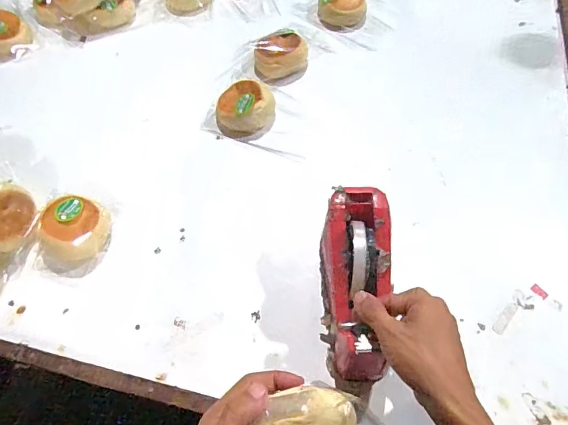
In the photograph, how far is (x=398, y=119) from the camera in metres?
0.657

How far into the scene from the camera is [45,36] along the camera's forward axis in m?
0.709

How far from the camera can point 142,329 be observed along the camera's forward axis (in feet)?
1.599

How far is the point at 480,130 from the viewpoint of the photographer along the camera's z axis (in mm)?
641

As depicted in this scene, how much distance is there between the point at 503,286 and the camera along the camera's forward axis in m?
0.507

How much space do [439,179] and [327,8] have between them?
0.368 m

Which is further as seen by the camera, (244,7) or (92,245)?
(244,7)

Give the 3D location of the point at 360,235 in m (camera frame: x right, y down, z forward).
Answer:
(0.081, 0.024, 0.419)

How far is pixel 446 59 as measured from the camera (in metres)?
0.689

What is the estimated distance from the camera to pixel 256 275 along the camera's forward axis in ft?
1.700

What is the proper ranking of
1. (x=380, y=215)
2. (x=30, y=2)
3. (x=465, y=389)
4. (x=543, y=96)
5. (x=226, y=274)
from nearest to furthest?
(x=465, y=389)
(x=380, y=215)
(x=226, y=274)
(x=543, y=96)
(x=30, y=2)

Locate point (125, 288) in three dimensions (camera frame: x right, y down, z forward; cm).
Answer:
(-20.6, 9.8, 51.2)

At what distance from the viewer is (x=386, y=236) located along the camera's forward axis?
0.445 metres

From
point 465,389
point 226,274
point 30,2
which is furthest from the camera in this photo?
point 30,2

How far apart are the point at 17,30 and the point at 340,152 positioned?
1.994ft

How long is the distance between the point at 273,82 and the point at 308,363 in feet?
1.442

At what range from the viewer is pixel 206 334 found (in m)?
0.486

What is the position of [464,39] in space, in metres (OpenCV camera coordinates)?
(0.324, -0.310, 0.708)

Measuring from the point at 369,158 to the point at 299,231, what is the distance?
175mm

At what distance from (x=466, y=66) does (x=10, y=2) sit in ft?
2.730

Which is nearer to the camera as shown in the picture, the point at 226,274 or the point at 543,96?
the point at 226,274

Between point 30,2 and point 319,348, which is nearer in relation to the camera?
point 319,348

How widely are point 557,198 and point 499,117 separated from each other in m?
0.160
